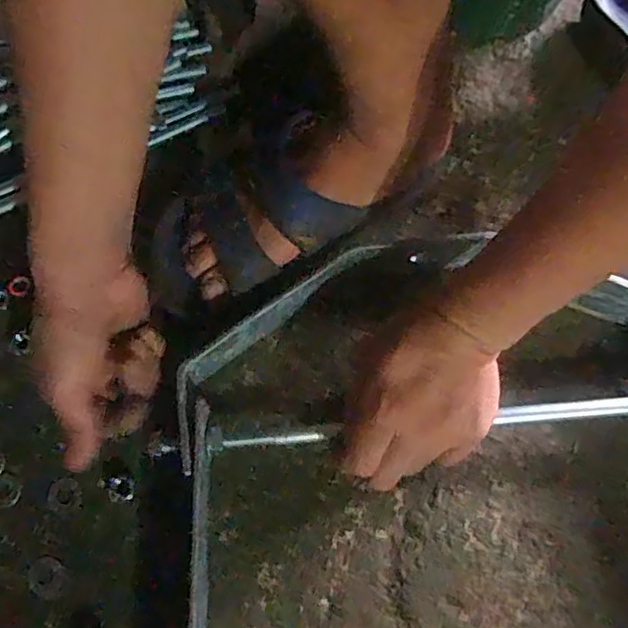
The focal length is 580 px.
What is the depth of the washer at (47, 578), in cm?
41.1
